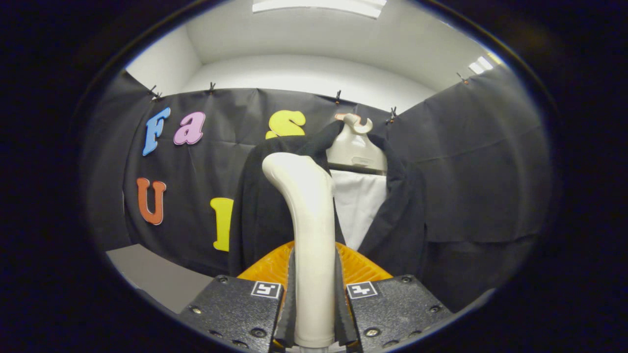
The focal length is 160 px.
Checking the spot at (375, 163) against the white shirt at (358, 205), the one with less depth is the white shirt at (358, 205).
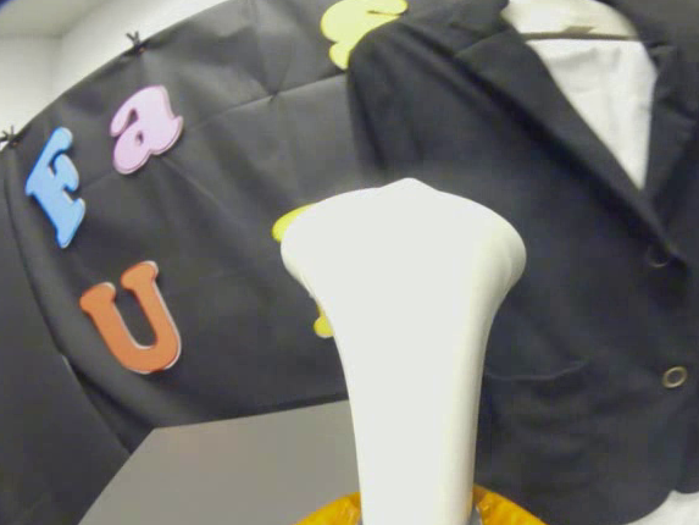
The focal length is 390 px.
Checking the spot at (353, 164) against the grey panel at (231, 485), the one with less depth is the grey panel at (231, 485).
